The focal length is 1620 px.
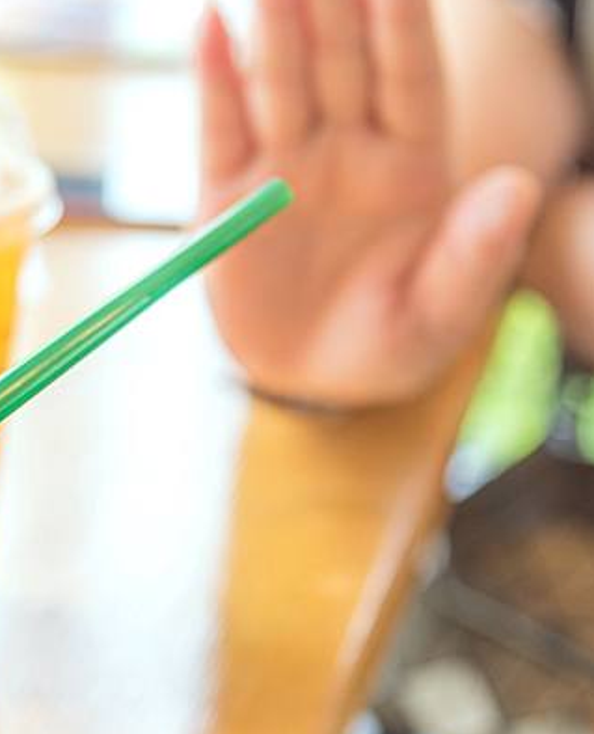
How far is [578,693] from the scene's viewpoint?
87 cm

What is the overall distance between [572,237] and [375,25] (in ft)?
1.05

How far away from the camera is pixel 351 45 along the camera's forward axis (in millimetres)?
777

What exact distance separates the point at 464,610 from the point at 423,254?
22 cm

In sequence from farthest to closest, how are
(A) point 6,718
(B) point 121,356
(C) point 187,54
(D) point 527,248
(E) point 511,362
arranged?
(E) point 511,362
(C) point 187,54
(D) point 527,248
(B) point 121,356
(A) point 6,718

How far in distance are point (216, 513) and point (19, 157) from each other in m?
0.17

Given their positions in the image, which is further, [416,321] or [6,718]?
[416,321]

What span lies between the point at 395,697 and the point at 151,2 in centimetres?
103

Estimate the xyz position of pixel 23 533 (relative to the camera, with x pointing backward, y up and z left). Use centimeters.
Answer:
(-63, -6, 11)

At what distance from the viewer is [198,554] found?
24.7 inches

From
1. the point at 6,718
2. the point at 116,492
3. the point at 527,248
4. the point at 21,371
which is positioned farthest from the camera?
the point at 527,248

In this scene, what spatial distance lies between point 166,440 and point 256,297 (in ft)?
0.31

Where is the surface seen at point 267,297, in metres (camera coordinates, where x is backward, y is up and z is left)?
(-0.78, 0.03, 0.01)

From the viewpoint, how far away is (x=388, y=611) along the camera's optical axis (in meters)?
0.63

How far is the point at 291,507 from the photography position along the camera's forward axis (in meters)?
0.68

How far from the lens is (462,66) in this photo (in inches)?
44.4

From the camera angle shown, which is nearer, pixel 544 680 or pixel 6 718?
pixel 6 718

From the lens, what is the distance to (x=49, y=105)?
1.25 meters

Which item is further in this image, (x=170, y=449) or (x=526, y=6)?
(x=526, y=6)

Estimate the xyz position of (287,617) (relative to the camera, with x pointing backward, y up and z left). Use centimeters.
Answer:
(-59, -9, 0)

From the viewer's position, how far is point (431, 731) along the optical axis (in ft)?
2.73

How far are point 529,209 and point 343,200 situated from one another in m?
0.12

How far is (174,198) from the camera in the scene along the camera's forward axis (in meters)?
1.05
